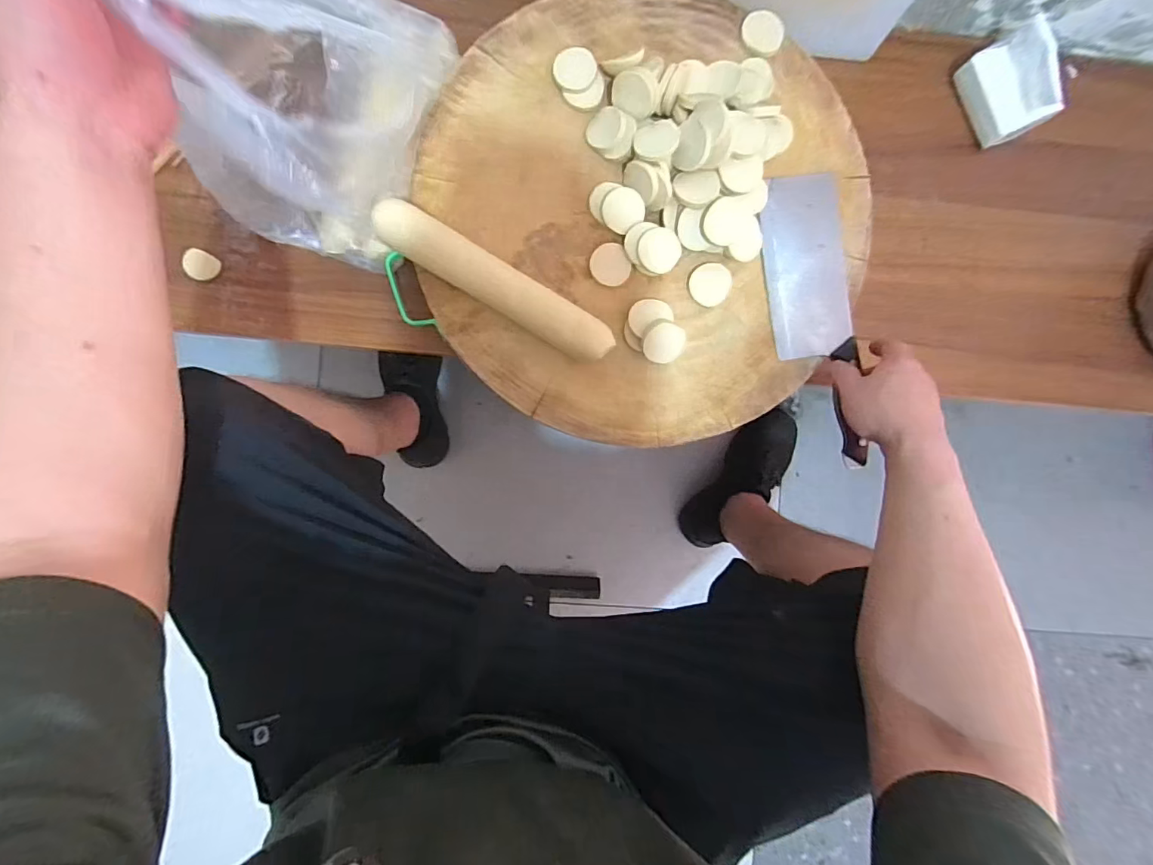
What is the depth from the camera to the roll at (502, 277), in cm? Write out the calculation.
Edge pixels: (373, 208), (607, 354)
Real size across the line of sight ≈ 26.3 cm
Apparent size = sqrt((607 - 373)^2 + (354 - 208)^2) = 276 px
Focal length ≈ 500 px
Depth = focal length * real size / apparent size = 500 * 26.3 / 276 = 47.6 cm
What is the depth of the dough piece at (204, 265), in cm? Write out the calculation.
Edge pixels: (181, 265), (222, 265)
Real size across the line of sight ≈ 4.4 cm
Apparent size = 222 - 181 = 41 px
Depth = focal length * real size / apparent size = 500 * 4.4 / 41 = 53.7 cm
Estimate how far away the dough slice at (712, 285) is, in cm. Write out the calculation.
Edge pixels: (710, 262), (710, 308)
Real size across the line of sight ≈ 4.6 cm
Apparent size = 308 - 262 = 46 px
Depth = focal length * real size / apparent size = 500 * 4.6 / 46 = 50.0 cm
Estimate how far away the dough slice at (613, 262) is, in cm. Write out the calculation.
Edge pixels: (610, 242), (610, 287)
Real size across the line of sight ≈ 4.5 cm
Apparent size = 287 - 242 = 45 px
Depth = focal length * real size / apparent size = 500 * 4.5 / 45 = 50.0 cm
